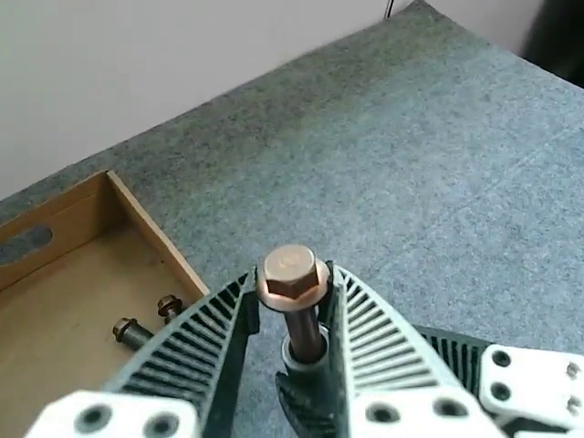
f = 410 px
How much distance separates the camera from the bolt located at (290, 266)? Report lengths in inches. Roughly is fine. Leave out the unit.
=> 4
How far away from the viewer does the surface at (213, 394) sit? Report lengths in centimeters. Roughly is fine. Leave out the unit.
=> 8
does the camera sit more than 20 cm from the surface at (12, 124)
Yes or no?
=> yes
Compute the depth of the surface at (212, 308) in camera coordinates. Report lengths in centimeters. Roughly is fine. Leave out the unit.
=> 10
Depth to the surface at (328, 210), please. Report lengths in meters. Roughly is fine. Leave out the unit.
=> 0.42
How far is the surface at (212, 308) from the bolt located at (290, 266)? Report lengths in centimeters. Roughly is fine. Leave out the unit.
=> 2
